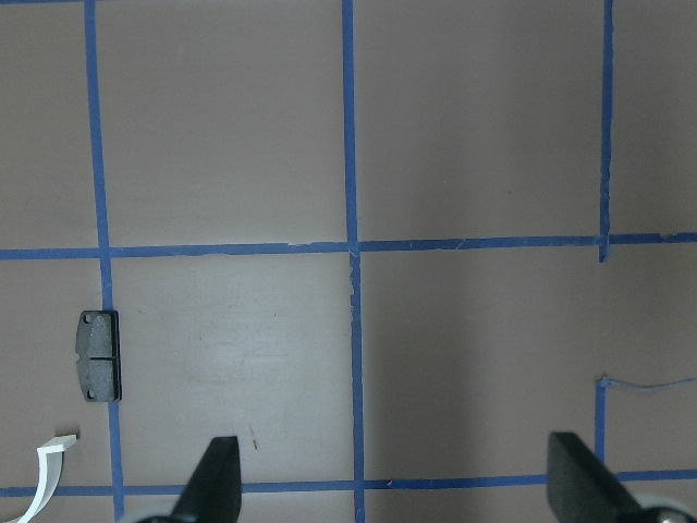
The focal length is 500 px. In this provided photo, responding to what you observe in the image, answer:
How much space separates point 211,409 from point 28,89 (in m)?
0.351

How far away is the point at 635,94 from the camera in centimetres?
47.8

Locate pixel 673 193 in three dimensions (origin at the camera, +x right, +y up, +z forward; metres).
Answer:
(0.311, 0.068, 0.487)

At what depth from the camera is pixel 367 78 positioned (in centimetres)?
47.6

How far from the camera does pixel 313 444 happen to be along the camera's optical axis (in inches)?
19.84

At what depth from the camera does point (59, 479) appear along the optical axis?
19.85 inches

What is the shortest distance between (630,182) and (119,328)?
0.514m

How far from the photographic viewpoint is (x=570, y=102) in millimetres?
479

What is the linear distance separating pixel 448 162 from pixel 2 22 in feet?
1.438

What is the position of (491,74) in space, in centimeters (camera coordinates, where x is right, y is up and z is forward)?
(13.2, 17.8, 47.6)

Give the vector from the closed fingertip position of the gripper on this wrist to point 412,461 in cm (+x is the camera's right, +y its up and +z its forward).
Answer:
(4.8, -14.1, 34.6)

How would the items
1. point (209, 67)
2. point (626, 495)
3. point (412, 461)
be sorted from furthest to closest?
point (412, 461) → point (209, 67) → point (626, 495)

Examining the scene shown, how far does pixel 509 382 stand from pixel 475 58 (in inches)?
12.40

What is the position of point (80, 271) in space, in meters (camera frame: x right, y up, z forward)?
(-0.262, -0.008, 0.488)

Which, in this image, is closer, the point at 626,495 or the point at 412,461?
the point at 626,495

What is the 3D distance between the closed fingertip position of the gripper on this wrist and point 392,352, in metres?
0.339

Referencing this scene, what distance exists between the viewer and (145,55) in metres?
0.472

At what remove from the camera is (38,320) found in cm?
49.2

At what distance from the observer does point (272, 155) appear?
481mm

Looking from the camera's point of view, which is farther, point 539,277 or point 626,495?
point 539,277

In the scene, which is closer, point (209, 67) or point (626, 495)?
point (626, 495)

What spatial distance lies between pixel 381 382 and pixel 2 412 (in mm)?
377

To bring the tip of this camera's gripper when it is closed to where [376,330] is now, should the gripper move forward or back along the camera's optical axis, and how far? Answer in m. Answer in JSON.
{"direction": "forward", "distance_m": 0.335}

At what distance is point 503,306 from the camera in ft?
1.622

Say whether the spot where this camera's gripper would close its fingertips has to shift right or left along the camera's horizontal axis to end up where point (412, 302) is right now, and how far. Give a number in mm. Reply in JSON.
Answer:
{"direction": "right", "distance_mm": 47}

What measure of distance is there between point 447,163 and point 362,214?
0.094 m

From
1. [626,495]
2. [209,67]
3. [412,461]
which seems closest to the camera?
[626,495]
